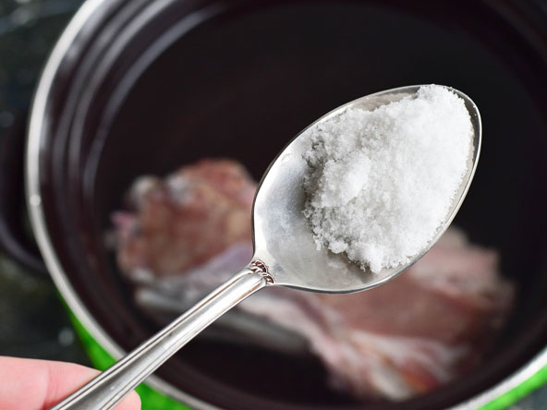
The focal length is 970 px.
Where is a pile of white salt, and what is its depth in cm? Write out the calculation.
Position in the image: (387, 175)
Edge pixels: (321, 247), (455, 94)
Size in pixels = sqrt((455 - 321)**2 + (247 - 94)**2) = 203 px
Physical size ~ 5.1 cm
Depth = focal length * physical size / size in pixels = 970 * 5.1 / 203 = 24.4 cm
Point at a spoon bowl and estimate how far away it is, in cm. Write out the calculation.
Position in the image: (294, 227)
Edge pixels: (261, 266), (469, 98)
Size in pixels = sqrt((469 - 261)**2 + (266 - 98)**2) = 267 px
Physical size ~ 6.9 cm
Depth = focal length * physical size / size in pixels = 970 * 6.9 / 267 = 25.1 cm
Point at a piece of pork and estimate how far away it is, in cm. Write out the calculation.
Position in the image: (343, 325)
Edge pixels: (118, 250), (492, 339)
Size in pixels = sqrt((492 - 118)**2 + (339 - 250)**2) = 384 px
Physical size ~ 13.4 cm
Depth = focal length * physical size / size in pixels = 970 * 13.4 / 384 = 33.8 cm
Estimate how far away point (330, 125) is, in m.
0.248
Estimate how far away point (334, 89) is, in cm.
35.8
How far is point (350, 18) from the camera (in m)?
0.372
